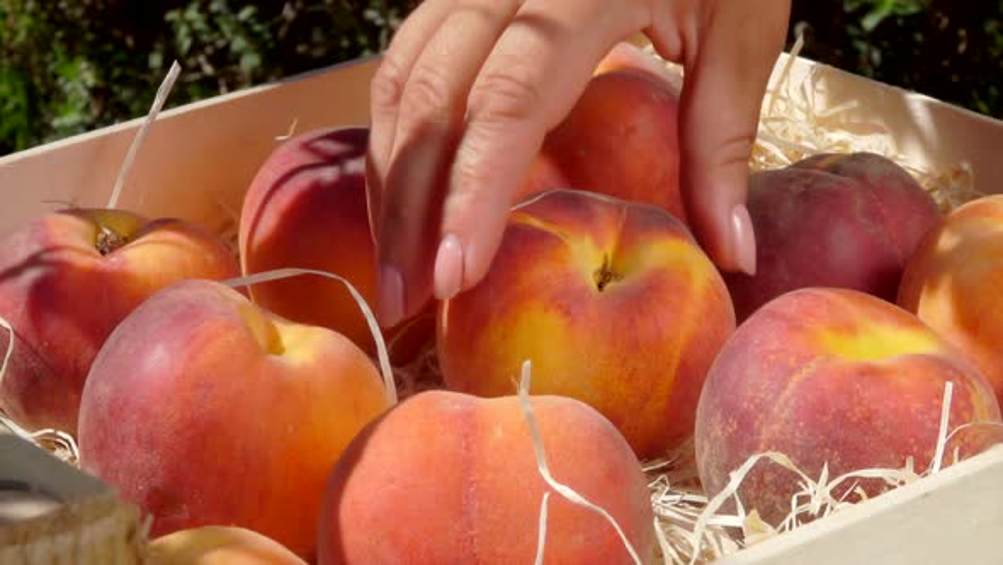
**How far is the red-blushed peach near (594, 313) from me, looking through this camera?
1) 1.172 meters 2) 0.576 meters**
2

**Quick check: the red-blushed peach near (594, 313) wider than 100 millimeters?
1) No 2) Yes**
1

